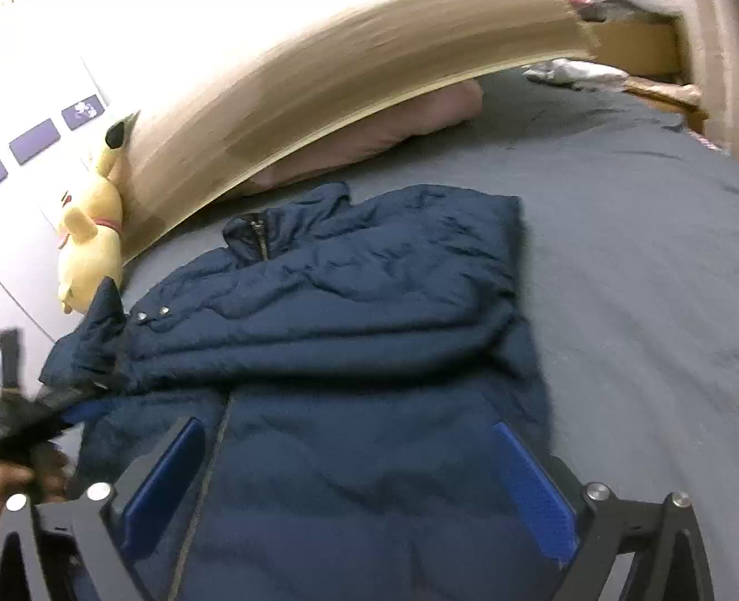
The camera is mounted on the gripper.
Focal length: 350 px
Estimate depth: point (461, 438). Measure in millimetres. 172
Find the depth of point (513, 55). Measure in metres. 0.406
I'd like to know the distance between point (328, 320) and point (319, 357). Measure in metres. 0.035
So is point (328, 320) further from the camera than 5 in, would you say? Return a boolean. True
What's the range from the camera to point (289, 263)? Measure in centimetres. 33.2
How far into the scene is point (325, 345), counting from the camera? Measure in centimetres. 25.4
